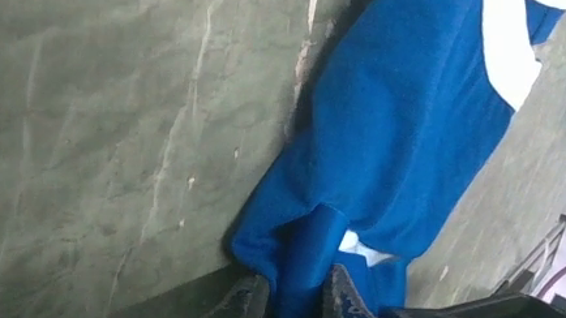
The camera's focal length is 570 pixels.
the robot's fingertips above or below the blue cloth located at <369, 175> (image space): Below.
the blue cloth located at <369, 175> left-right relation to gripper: Right.
